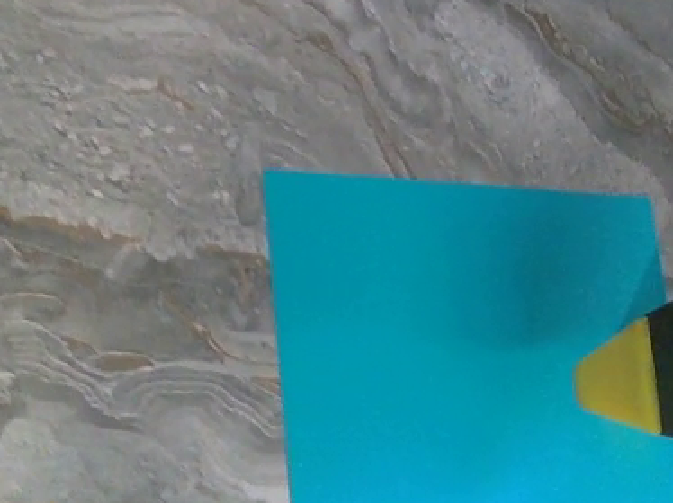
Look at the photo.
The estimated depth of point (600, 293) from the camera is 0.300 m.
The estimated depth of point (231, 97) from the camera is 0.237 m.
The estimated depth of point (396, 469) from the camera is 0.236 m.
The estimated depth of point (439, 412) from the camera is 0.249 m.
The estimated depth of point (27, 417) from the camera is 0.188 m.
The estimated depth of point (355, 424) from the camera is 0.233 m.
The distance of point (490, 35) from point (231, 97) is about 0.126 m.
Looking through the camera, point (490, 35) is about 0.301 m away.
